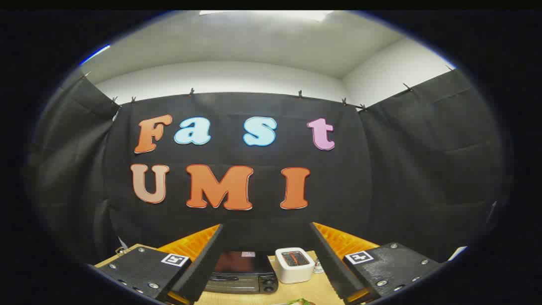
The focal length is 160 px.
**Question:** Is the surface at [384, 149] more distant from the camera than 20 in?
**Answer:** Yes

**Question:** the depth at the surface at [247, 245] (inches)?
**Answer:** 28.6 in

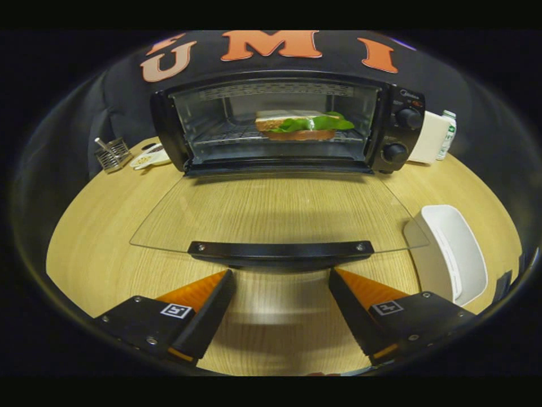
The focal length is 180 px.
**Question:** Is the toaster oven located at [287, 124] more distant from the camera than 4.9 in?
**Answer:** Yes

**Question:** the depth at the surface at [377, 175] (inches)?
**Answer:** 10.6 in

